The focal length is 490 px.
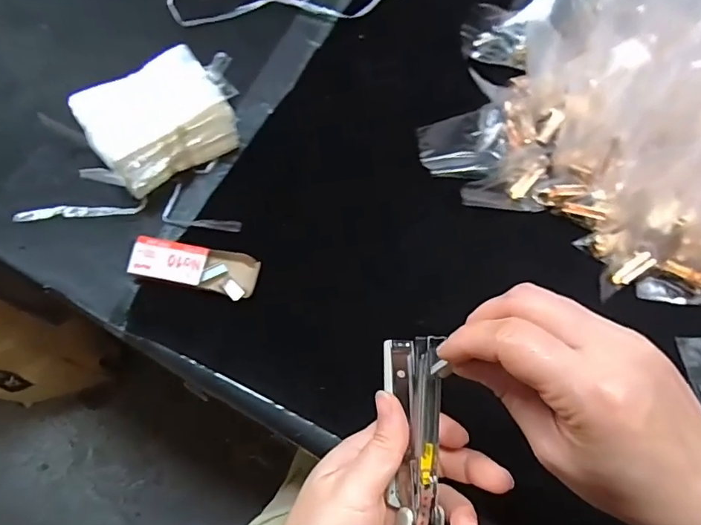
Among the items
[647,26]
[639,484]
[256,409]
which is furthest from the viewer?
[647,26]

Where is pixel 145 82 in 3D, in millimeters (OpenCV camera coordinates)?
(-150, -130, 361)

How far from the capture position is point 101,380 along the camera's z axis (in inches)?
35.03

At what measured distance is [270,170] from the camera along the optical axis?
1.220 ft

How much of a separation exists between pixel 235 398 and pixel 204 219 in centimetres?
13.7

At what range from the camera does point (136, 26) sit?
436 mm

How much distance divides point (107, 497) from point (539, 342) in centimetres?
102.2

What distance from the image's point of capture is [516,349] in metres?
0.197

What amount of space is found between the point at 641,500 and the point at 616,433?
0.033m

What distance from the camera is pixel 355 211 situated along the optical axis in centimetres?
37.1

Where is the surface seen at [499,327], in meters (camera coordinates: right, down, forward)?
(0.062, 0.028, 0.203)

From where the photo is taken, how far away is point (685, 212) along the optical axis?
0.366 meters

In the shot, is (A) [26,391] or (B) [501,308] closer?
(B) [501,308]

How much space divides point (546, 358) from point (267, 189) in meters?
0.241

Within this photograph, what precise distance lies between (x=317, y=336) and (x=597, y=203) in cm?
23.6

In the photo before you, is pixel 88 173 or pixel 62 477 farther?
pixel 62 477

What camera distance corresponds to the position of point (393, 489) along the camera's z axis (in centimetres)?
25.9

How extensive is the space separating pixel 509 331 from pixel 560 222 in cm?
21.9

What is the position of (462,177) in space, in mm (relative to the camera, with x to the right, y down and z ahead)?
(86, -65, 390)

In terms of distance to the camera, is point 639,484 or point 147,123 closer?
point 639,484

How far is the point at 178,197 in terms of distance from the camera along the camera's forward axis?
0.378 m

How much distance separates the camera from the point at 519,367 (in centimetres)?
19.5

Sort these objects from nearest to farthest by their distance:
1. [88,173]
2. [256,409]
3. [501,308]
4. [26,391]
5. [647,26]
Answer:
[501,308] < [256,409] < [88,173] < [647,26] < [26,391]
